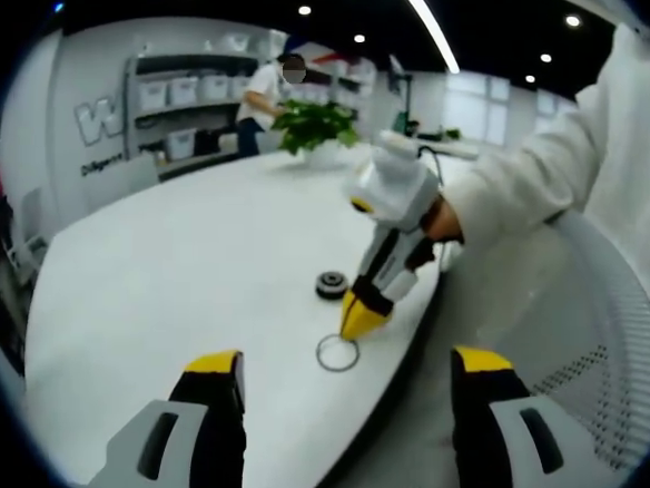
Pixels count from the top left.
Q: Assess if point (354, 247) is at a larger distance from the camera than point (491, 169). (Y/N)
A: Y
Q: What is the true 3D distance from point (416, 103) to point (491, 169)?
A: 5458 millimetres
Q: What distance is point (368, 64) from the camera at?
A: 3813 millimetres
